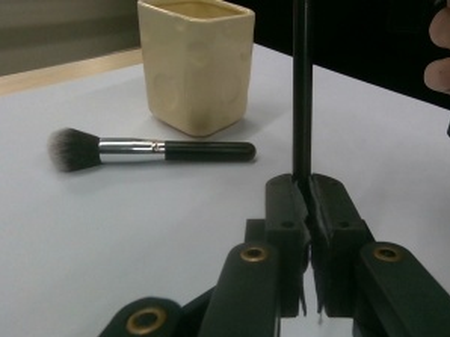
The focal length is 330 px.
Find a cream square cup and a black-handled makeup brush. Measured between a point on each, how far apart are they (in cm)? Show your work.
Cream square cup: pixel (197, 64), depth: about 26.7 cm
Black-handled makeup brush: pixel (150, 150), depth: about 27.1 cm
Offset in the image plane: about 8.0 cm
Depth offset = 27.1 - 26.7 = 0.4 cm
Total distance = sqrt(offset in the image plane^2 + depth offset^2) = sqrt(8.0^2 + 0.4^2) = 8.0 cm
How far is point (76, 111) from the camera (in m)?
0.331
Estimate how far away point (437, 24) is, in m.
0.167
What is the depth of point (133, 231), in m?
0.220
